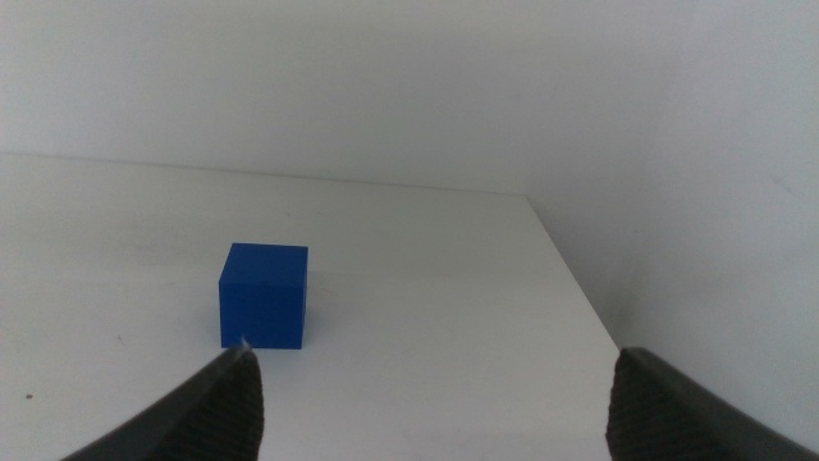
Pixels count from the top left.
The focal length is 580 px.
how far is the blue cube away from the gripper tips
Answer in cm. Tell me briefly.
Around 26 cm to the blue cube.
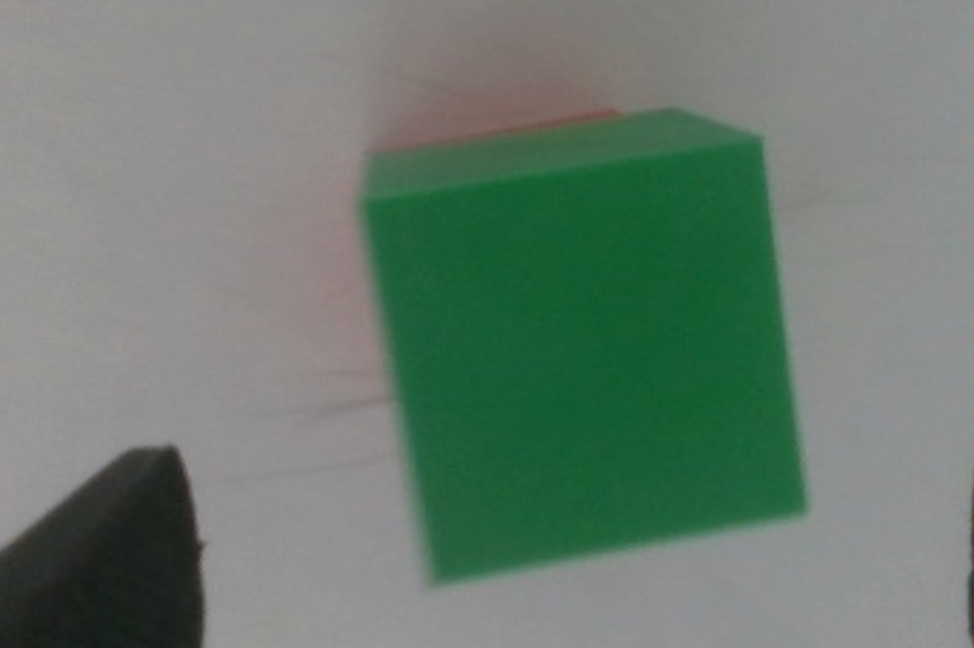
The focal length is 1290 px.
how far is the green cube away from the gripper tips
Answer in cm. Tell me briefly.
Around 4 cm to the green cube.
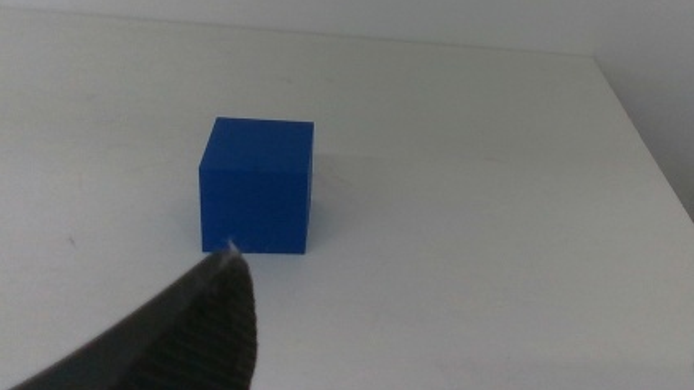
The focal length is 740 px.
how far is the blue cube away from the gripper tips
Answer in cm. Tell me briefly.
Around 26 cm to the blue cube.
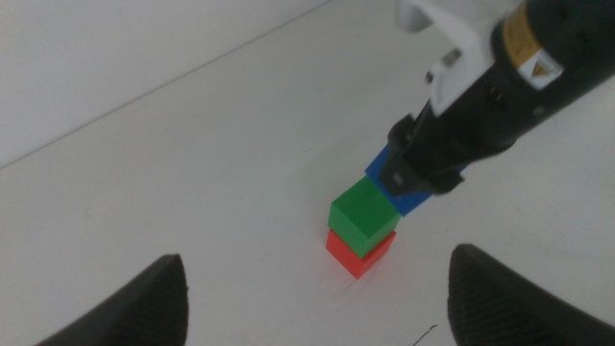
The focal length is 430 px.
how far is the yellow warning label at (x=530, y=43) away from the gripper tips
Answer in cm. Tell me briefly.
Around 15 cm to the yellow warning label at (x=530, y=43).
